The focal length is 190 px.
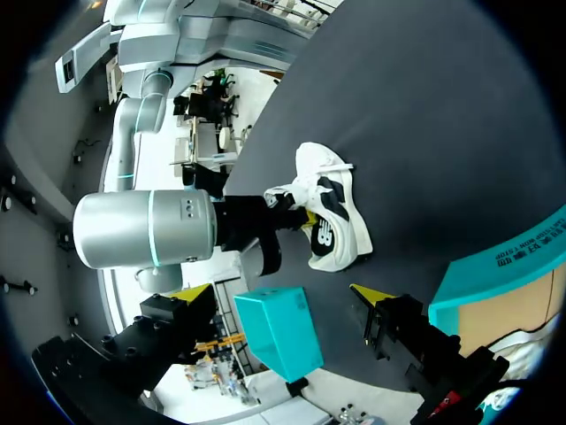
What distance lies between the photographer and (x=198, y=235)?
19.7cm

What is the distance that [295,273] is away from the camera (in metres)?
0.573

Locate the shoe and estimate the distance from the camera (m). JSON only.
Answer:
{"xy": [336, 213], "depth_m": 0.320}

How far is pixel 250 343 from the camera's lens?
0.716 metres

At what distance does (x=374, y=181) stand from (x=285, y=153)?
0.318m

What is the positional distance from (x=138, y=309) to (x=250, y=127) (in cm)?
346.9

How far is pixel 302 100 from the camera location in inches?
17.72

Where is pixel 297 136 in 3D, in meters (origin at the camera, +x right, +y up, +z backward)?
(0.045, 0.226, -0.494)

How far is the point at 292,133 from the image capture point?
20.18 inches

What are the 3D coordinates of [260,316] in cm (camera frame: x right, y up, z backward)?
(-9.9, -46.8, -79.0)

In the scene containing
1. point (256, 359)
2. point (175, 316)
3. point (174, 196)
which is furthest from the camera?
point (256, 359)

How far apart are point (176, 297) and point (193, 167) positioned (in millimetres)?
2309

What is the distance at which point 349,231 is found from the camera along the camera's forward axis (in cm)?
31.6

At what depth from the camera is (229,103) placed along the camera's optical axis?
121.45 inches

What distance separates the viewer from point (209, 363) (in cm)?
228.6

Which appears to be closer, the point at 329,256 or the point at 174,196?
the point at 174,196

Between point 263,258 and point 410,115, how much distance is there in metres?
0.329

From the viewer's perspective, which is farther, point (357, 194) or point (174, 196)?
point (357, 194)
